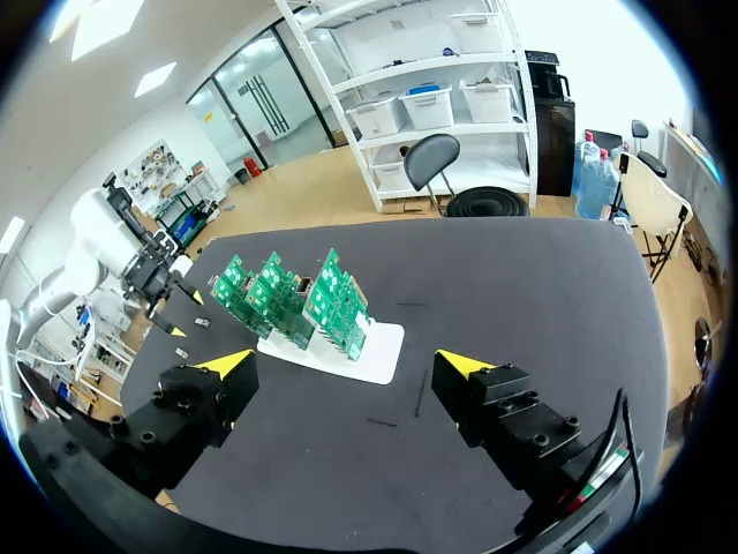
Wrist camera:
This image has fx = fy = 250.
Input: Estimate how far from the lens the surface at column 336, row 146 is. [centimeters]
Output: 332.7cm
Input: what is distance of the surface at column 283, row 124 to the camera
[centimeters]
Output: 323.1cm
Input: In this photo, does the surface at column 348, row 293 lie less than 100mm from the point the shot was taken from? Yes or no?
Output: no
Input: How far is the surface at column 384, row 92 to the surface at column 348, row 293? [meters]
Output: 1.690m
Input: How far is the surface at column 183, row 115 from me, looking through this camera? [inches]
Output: 118.0in
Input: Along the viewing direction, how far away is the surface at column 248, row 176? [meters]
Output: 4.004m
